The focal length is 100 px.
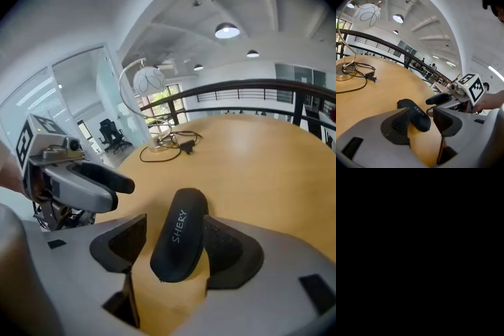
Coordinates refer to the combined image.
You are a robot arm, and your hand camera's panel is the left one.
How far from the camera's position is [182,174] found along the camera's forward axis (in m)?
0.291

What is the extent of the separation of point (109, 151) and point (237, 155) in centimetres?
427.6

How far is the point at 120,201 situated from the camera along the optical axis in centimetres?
29.2

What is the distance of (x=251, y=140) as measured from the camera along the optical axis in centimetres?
30.4

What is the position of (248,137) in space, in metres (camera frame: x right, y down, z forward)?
(0.325, -0.127, 0.326)

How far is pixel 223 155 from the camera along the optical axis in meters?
0.294

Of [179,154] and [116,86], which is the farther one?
[116,86]

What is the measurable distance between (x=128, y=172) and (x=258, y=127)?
64.8 cm

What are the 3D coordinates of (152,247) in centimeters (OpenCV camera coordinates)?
(-3.1, 15.4, 16.2)

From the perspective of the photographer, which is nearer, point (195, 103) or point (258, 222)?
point (258, 222)

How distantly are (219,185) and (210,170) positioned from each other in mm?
59

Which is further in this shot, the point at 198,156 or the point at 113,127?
the point at 113,127

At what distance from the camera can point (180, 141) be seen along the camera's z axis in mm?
459

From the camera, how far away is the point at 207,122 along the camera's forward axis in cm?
57.6

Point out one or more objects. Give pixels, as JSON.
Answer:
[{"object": "case", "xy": [181, 233]}]

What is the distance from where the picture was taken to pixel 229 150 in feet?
0.989

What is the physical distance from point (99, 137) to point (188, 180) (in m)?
4.413

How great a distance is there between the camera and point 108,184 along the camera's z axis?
6.18 inches
